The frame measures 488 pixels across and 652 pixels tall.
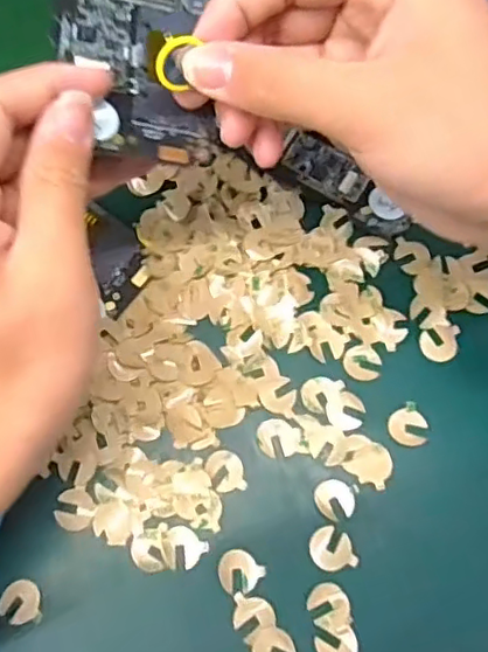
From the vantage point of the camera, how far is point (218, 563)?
320 millimetres

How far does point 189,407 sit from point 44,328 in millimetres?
122

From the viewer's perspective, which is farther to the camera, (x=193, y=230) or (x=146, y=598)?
(x=193, y=230)

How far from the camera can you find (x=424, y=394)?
348 mm

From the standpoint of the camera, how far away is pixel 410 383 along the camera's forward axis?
349mm

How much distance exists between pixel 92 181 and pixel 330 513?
179 millimetres

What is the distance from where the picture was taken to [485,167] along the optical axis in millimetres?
227

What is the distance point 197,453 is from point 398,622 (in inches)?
4.22

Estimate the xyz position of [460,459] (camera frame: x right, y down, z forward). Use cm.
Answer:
(9.7, 5.9, 34.1)

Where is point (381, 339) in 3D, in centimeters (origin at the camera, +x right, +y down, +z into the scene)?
(6.6, 0.6, 35.3)

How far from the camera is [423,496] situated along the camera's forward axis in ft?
1.099

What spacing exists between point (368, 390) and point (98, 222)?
0.510ft

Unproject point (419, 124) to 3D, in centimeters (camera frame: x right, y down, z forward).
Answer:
(5.5, -6.3, 22.2)

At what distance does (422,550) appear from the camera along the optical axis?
329 millimetres

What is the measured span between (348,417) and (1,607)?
173 millimetres

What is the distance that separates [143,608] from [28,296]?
164 mm

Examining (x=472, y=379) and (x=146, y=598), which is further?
(x=472, y=379)

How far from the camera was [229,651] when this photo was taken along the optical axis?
1.020ft

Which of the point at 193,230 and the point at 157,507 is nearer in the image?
the point at 157,507

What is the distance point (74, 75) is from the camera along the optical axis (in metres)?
0.236

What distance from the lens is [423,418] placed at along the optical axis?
34.3cm
